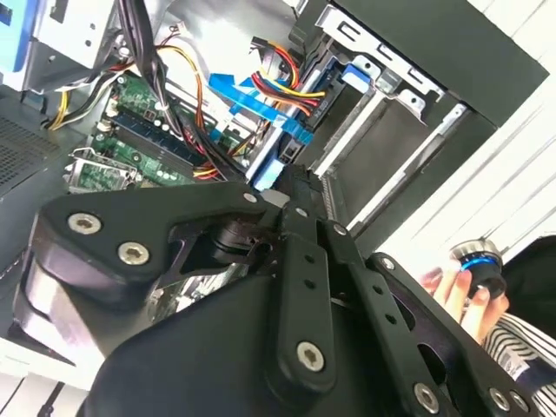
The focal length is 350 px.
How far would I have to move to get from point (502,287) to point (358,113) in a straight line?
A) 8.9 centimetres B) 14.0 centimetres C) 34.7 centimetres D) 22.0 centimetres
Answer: C
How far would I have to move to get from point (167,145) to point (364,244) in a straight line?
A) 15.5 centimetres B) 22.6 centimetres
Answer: B
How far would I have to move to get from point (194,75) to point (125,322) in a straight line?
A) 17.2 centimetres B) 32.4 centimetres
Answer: B
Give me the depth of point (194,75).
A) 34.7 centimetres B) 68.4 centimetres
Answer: A
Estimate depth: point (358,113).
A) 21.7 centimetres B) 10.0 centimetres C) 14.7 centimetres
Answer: A
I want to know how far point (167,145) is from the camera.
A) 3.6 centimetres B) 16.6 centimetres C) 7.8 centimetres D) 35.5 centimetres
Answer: D
